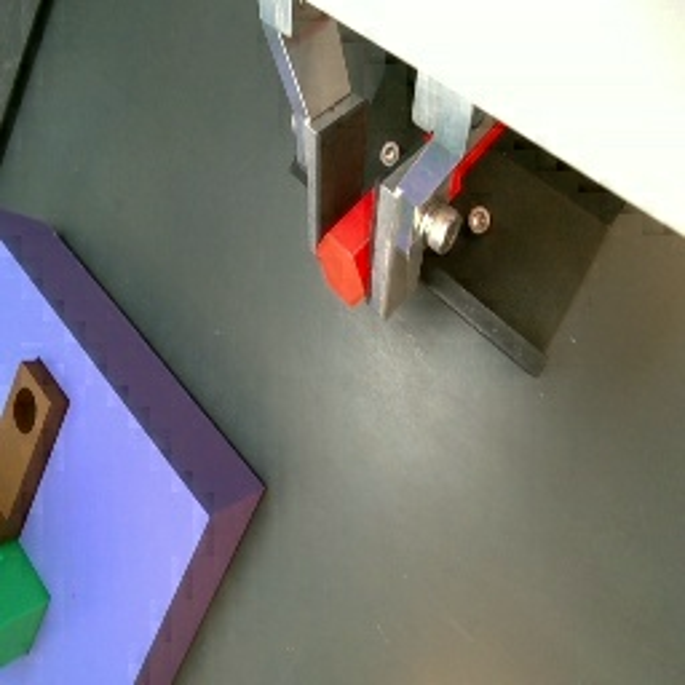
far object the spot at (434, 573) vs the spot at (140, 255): the spot at (140, 255)
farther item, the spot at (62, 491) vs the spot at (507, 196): the spot at (62, 491)
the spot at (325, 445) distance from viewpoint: 9.0 in
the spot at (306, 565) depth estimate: 9.1 in
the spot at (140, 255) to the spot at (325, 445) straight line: 6.3 in
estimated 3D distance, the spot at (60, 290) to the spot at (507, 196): 10.0 in
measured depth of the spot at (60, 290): 9.9 in
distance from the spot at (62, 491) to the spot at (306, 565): 5.4 in
